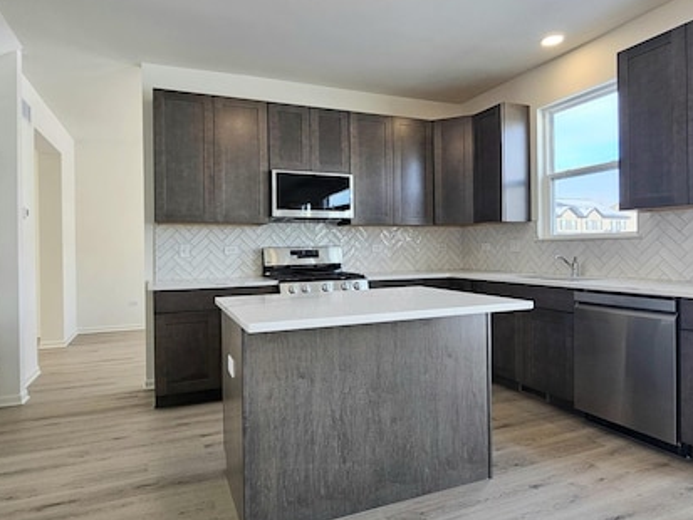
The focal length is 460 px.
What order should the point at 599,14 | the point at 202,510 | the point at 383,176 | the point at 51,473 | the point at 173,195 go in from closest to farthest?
the point at 202,510 → the point at 51,473 → the point at 599,14 → the point at 173,195 → the point at 383,176

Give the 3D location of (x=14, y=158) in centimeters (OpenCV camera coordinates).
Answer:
(-257, -79, 353)

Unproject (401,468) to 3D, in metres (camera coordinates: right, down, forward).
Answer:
(0.25, 0.94, 2.12)

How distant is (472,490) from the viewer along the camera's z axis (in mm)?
2231

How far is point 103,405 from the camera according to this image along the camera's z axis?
358cm

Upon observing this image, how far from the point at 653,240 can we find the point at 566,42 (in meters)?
1.66

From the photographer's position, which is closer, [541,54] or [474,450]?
[474,450]

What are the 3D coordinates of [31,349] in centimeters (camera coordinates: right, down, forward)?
(-294, 83, 430)

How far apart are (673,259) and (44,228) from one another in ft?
21.7

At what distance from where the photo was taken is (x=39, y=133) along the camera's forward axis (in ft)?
15.7

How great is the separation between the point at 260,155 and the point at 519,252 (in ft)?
8.41

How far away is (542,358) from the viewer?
3453 millimetres

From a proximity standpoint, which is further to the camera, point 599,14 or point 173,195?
point 173,195

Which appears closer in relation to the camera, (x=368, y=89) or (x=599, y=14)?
(x=599, y=14)

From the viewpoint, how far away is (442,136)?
470cm

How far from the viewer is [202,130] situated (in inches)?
151

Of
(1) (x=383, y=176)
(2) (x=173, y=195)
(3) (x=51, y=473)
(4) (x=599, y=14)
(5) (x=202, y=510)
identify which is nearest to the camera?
(5) (x=202, y=510)

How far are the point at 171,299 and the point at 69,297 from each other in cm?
361

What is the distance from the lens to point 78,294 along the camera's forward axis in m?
6.71

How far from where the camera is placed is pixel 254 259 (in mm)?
4346

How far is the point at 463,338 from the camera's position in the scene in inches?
89.0

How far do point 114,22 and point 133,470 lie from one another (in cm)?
291

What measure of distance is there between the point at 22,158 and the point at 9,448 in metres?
2.40
